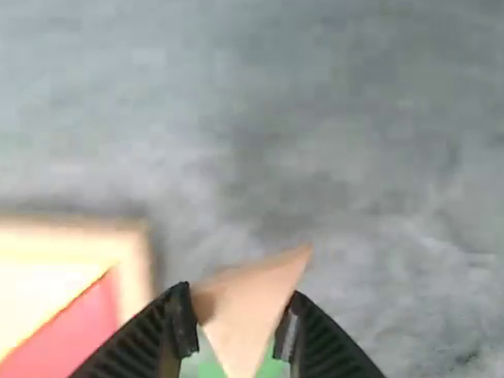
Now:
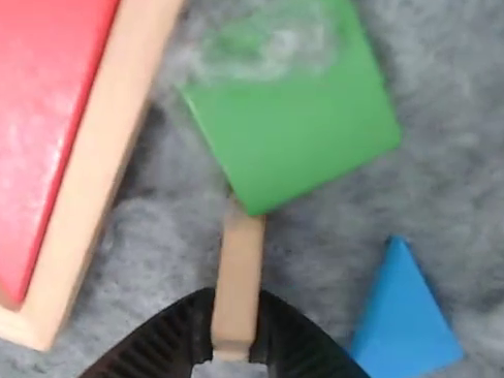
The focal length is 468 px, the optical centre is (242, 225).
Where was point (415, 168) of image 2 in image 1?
hidden
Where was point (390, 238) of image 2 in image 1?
hidden
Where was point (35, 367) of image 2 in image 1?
out of view
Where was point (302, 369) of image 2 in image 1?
on the gripper
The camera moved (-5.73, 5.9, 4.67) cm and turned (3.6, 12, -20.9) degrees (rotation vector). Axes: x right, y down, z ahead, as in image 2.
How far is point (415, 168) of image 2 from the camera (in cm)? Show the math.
Match in image 1: hidden, so can't triangulate
Depth: about 10.5 cm
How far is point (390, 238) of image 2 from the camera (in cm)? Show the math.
Match in image 1: hidden, so can't triangulate
Depth: about 11.3 cm
